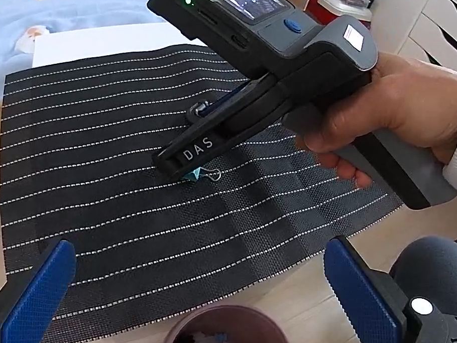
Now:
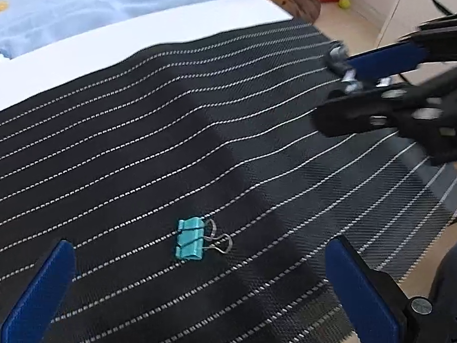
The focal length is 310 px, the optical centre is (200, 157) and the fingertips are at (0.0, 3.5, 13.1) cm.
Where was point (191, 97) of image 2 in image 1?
[207, 83]
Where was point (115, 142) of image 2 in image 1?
[144, 101]
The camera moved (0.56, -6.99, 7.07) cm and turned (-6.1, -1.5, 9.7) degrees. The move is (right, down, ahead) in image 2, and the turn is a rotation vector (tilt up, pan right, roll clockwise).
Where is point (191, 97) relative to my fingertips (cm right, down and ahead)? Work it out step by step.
In image 1: (207, 83)
Lens distortion: small
With the camera's turn undone = (207, 83) rotated by (6.1, 1.5, -9.7) degrees = (200, 46)
Parallax in y = 46 − 97 = -51 px
Pixels from centre = 46 − 157 = -111 px
Depth = (focal length × move down − pixels from centre × move ahead) ÷ parallax = (310 × (-6.99) − (-111) × 7.07) ÷ (-51) = (-2166.9 − (-784.77)) ÷ (-51) = -1382.13 ÷ (-51) = 27.1 cm
Right of the camera = (x − centre x) × depth ÷ focal length = (191 − 200) × 27.1 ÷ 310 = -0.8 cm
Down from the camera = (y − centre y) × depth ÷ focal length = (97 − 157) × 27.1 ÷ 310 = -5.2 cm
From the fingertips = (right, down, depth) − fingertips = (-0.8, -5.2, 27.1) − (0.0, 3.5, 13.1) = (-0.8, -8.7, 14.0) cm
Between the fingers? no
